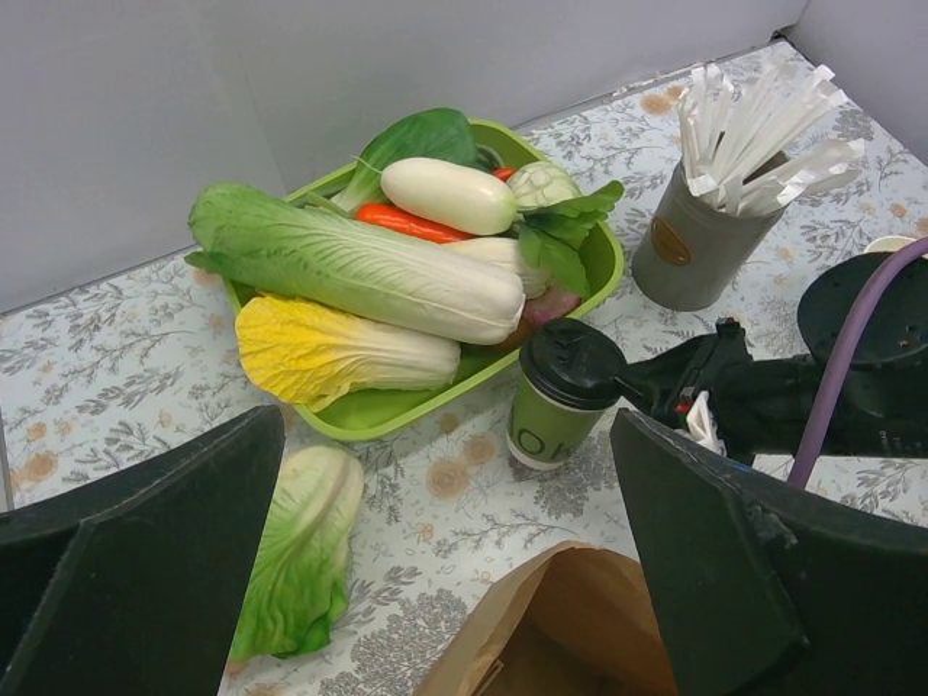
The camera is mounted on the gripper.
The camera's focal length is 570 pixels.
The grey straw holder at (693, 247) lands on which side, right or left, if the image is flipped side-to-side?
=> left
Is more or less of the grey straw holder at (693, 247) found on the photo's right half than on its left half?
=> more
